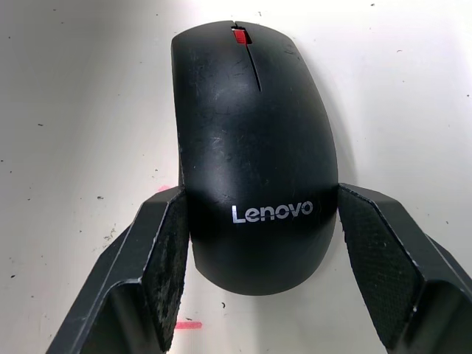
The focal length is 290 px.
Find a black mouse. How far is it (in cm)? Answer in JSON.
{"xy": [259, 167], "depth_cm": 9.6}
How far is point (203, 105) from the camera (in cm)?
10.7
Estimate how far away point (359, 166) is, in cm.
14.5
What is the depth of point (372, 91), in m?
0.160
